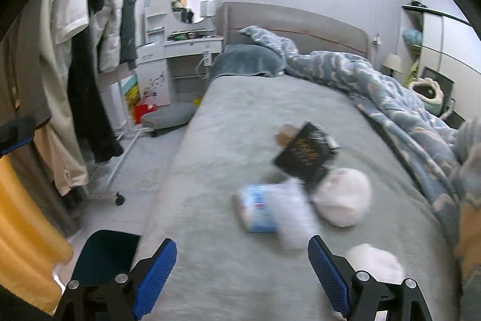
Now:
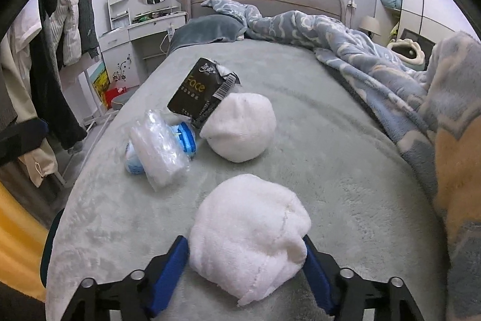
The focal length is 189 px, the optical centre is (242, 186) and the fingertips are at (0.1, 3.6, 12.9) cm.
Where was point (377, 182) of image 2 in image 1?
[421, 239]
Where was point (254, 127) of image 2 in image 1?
[363, 203]
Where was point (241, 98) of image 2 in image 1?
[353, 176]
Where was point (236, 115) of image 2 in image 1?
[350, 191]
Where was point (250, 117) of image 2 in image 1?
[361, 195]
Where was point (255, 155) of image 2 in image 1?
[356, 222]
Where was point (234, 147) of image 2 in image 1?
[346, 217]
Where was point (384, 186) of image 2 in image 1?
[426, 242]
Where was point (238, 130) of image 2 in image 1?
[355, 205]
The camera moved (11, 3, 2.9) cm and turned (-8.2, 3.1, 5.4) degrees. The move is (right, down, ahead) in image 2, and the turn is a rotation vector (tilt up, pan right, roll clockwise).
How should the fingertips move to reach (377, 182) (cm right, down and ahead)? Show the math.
In image 1: (421, 239)
Lens distortion: too large to triangulate
Estimated depth ≈ 15.7 cm
Right of the camera ≈ 13.9 cm
Down from the camera ≈ -0.4 cm
Offset = (right, down, depth) - fingertips = (13.9, -0.4, 15.7) - (0.1, 3.6, 12.9) = (13.8, -4.0, 2.8) cm
If I closed now, would that point be between the fingertips? no
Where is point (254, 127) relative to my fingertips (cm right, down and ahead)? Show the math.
In image 1: (363, 203)
Lens distortion: too large to triangulate
Estimated depth ≈ 15.1 cm
Right of the camera ≈ 1.0 cm
Down from the camera ≈ -4.9 cm
Offset = (right, down, depth) - fingertips = (1.0, -4.9, 15.1) - (0.1, 3.6, 12.9) = (0.9, -8.5, 2.2) cm
If I closed now, would that point be between the fingertips? no
